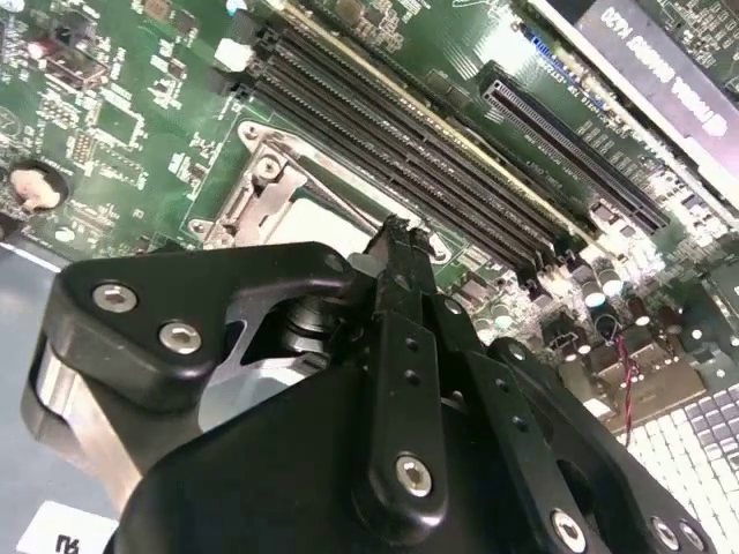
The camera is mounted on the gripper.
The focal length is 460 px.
Q1. In three-dimensional space, how far apart are the spot at pixel (628, 156) and the spot at pixel (504, 23), in centimeters?
A1. roughly 6.7 cm

Q2. How far away from the viewer does the spot at pixel (628, 156) sit, in centimeters?
A2. roughly 16.6 cm

Q3. Where along the depth axis is the spot at pixel (51, 489), counting from the camera, in centimeters?
A3. roughly 17.2 cm

Q4. What's the depth of the spot at pixel (504, 23) in this frame, in centimeters?
A4. roughly 14.3 cm

